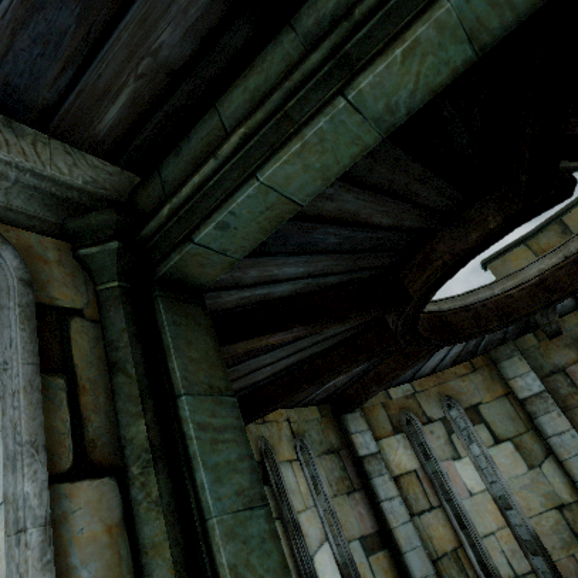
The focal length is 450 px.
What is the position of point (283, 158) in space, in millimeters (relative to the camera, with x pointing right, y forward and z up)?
(-34, 2038, 596)

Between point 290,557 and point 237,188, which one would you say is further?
point 290,557

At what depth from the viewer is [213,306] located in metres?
4.03

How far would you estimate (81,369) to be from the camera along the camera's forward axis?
74.9 inches

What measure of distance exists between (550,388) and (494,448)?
151 cm

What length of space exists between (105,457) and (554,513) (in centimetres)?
881

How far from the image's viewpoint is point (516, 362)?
30.3 feet

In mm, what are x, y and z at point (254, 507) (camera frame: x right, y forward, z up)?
(-165, 2088, -976)

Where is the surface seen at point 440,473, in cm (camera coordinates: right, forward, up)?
(262, 851, -323)

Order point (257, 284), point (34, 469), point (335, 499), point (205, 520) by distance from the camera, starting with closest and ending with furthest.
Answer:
point (34, 469), point (205, 520), point (257, 284), point (335, 499)

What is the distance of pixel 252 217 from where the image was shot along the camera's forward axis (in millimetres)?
2305

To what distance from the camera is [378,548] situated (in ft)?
24.0

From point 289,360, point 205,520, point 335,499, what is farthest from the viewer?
point 335,499

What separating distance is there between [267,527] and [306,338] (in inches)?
135

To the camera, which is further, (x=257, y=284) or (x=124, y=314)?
(x=257, y=284)

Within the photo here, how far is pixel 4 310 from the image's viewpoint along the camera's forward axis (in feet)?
5.81

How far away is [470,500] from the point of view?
8363 mm

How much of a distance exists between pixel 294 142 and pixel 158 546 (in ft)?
5.60

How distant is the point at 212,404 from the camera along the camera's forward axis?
2244mm

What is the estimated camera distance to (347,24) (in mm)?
1766

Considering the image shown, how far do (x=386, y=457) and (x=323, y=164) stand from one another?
7330 mm

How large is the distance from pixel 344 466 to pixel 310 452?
2.43 feet

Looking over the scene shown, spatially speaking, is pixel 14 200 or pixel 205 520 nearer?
pixel 205 520
